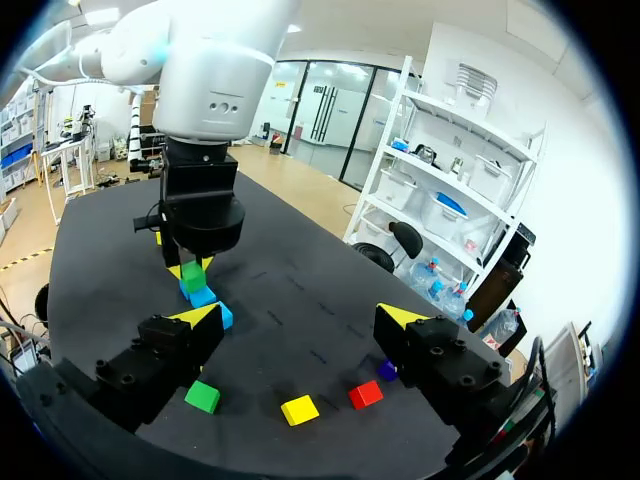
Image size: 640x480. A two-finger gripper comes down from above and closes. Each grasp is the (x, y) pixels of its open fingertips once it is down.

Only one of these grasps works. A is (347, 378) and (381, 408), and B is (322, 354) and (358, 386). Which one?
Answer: A

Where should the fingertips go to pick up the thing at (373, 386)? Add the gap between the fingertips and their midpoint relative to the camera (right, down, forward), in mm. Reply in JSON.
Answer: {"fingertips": [[337, 383], [382, 413]], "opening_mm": 82, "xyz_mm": [72, 223, 210]}

